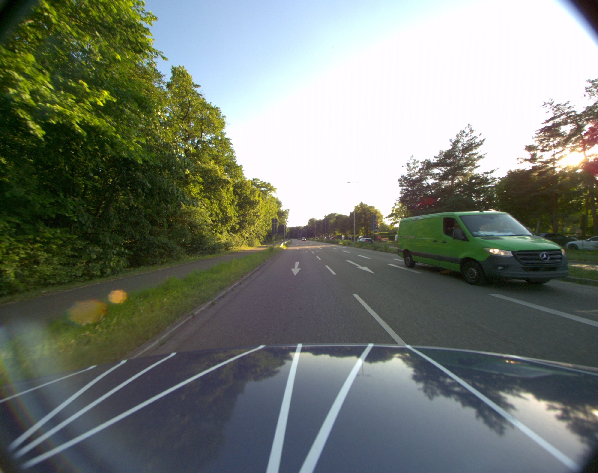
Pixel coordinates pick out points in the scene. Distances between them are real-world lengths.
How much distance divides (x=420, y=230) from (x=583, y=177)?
32.0m

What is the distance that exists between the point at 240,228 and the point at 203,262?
47.9ft

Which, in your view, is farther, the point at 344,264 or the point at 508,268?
the point at 344,264

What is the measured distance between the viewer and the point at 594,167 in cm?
2375

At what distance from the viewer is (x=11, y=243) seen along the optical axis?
560 cm

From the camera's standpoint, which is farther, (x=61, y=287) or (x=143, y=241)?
(x=143, y=241)

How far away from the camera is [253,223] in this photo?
1091 inches

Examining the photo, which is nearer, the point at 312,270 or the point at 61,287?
the point at 61,287

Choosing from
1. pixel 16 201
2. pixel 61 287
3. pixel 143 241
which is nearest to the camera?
pixel 16 201

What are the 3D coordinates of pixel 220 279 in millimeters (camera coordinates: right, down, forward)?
(-2818, 1436, 7419)

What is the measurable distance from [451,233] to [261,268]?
353 inches

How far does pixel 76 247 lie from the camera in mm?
7094

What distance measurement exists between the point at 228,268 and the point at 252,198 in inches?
736

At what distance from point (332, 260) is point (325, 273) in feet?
17.9

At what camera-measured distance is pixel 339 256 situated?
17.6 m

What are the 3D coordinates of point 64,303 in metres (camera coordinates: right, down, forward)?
(-5.87, 1.60, 5.22)

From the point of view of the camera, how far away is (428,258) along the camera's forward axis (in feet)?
26.6

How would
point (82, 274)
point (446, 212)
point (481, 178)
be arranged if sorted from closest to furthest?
1. point (82, 274)
2. point (446, 212)
3. point (481, 178)

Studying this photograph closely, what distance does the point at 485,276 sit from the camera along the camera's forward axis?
5988 mm

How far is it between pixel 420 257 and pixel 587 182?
1332 inches

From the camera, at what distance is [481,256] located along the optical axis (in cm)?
627

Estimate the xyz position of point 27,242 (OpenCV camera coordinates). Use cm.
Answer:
(-730, 9, 562)

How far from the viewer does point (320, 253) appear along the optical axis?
70.4ft
